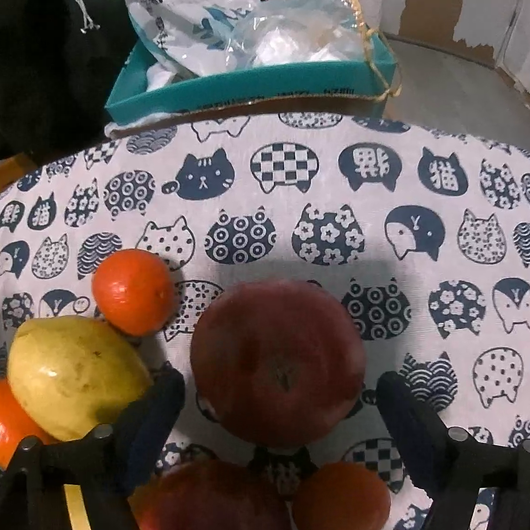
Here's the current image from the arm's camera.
1. in this photo, which way does the red apple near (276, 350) have to slide to end up at the teal bin near (129, 101): right or left?
Left
2. Would you say the red apple is farther from the viewer than the teal bin near (129, 101), or closer to the viewer?
Closer
3. From what you can see, is the red apple too wide to fit between fingers opened to 46 mm?
Yep
